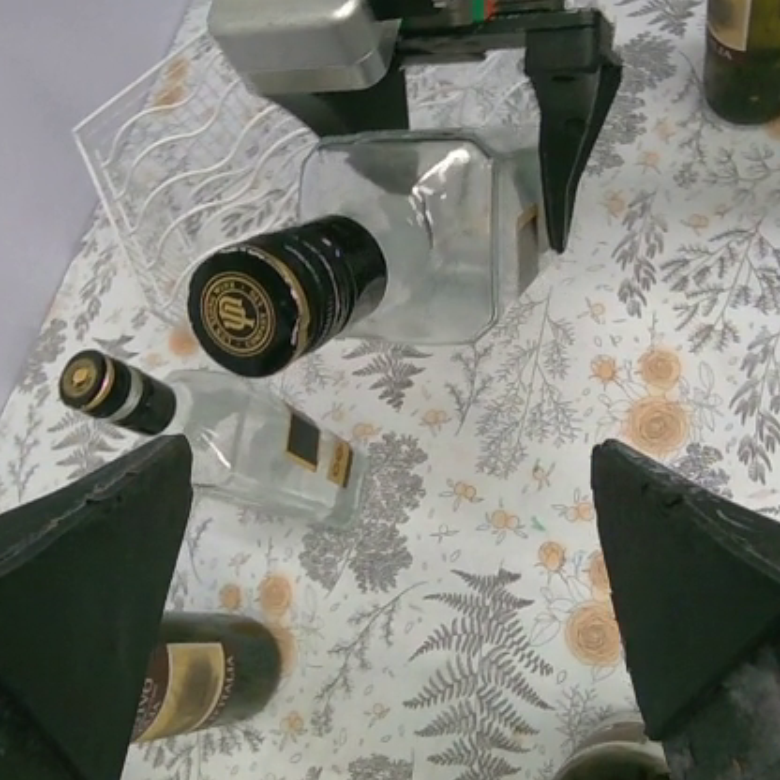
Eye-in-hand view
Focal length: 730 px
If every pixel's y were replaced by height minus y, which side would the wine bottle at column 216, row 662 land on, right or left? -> left
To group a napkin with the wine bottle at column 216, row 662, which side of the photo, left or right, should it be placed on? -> left
